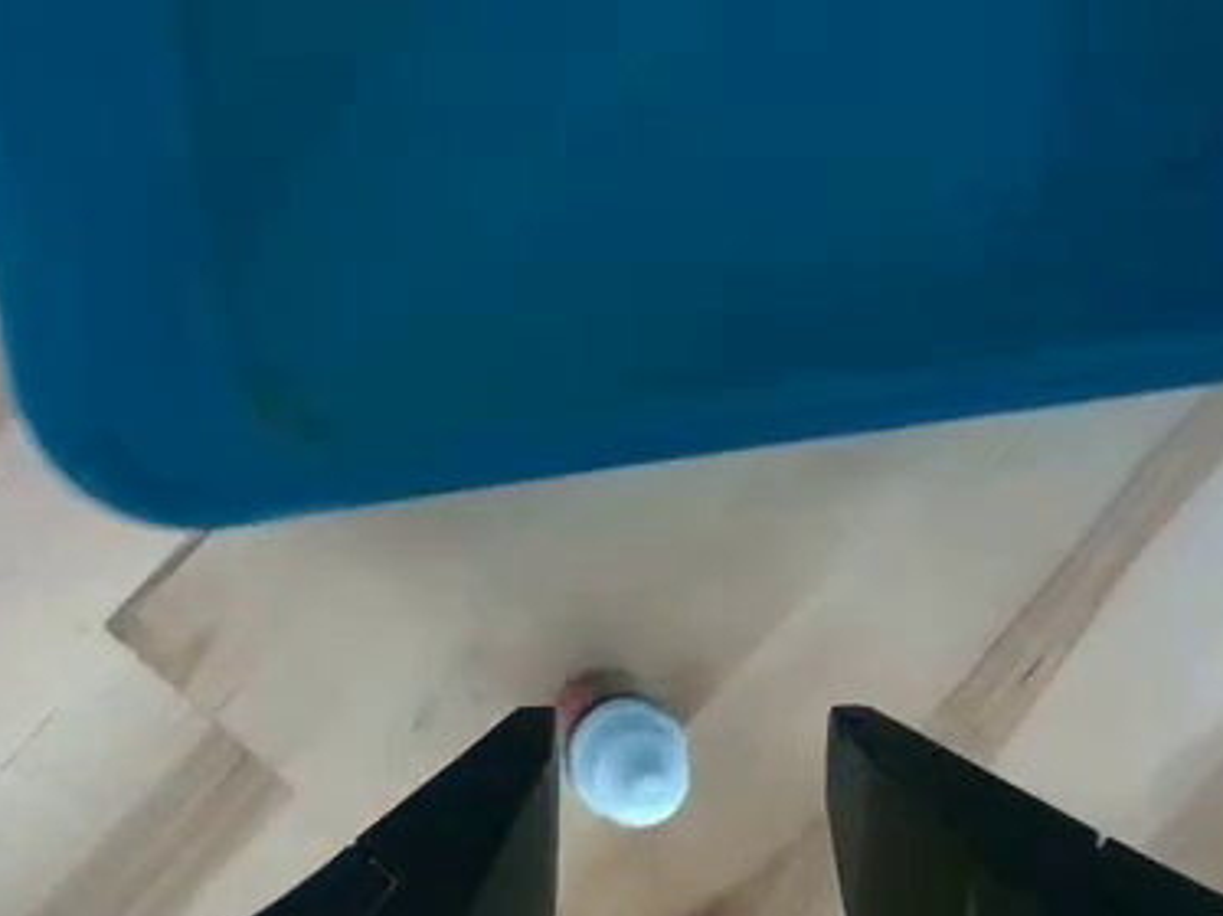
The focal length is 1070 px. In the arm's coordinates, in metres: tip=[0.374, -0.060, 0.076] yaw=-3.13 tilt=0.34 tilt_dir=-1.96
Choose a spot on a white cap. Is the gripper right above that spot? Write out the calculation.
White cap: at (629, 750)
Going straight down, the gripper lands at: (633, 692)
Error right in the image: about -0.002 m
Error up in the image: about -0.007 m
Image right, in the arm's axes = (cos(yaw), sin(yaw)) = (cos(-3.13), sin(-3.13)) = (-1.000, -0.012)
Image up, in the arm's axes = (-sin(yaw), cos(yaw)) = (0.012, -1.000)
Move = error right * image right + error up * image up = -0.002 * (-1.000, -0.012) + (-0.007) * (0.012, -1.000) = (0.002, 0.007) m
Target = tip + move = (0.374, -0.060) + (0.002, 0.007) = (0.376, -0.053) m
Length of the move = sqrt(0.002^2 + 0.007^2) = 0.007 m
Lined up (within 0.02 m)? 0.007 < 0.02, so yes
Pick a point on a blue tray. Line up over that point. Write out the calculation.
Blue tray: at (426, 243)
Going straight down, the gripper lands at: (633, 692)
Error right in the image: about -0.032 m
Error up in the image: about 0.074 m
Image right, in the arm's axes = (cos(yaw), sin(yaw)) = (cos(-3.13), sin(-3.13)) = (-1.000, -0.012)
Image up, in the arm's axes = (-sin(yaw), cos(yaw)) = (0.012, -1.000)
Move = error right * image right + error up * image up = -0.032 * (-1.000, -0.012) + 0.074 * (0.012, -1.000) = (0.033, -0.074) m
Target = tip + move = (0.374, -0.060) + (0.033, -0.074) = (0.407, -0.134) m
Length of the move = sqrt(0.033^2 + (-0.074)^2) = 0.081 m
Lined up already (within 0.02 m)? 0.081 >= 0.02, so no
